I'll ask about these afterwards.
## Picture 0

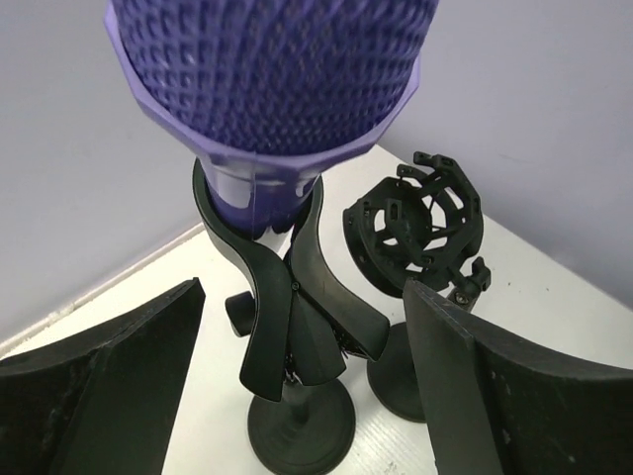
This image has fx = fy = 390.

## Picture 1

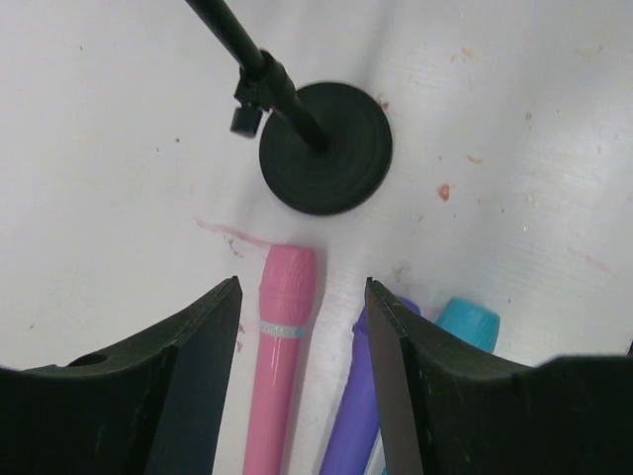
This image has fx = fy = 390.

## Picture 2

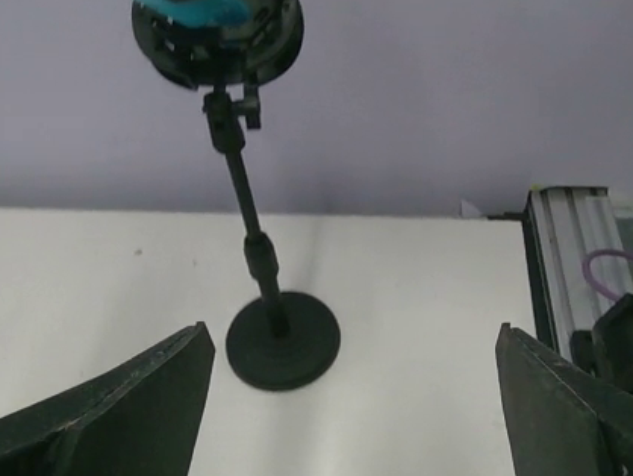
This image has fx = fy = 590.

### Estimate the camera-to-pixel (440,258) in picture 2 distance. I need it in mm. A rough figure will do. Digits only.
639

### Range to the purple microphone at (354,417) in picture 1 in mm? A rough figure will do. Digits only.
283

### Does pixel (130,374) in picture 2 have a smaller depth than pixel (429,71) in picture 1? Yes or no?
Yes

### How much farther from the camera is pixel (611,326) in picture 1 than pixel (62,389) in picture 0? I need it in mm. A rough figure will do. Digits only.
207

